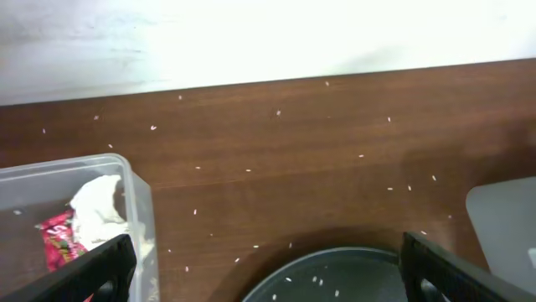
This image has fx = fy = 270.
**whats the distance to the white tissue at (99, 208) from the gripper fingers**
280 mm

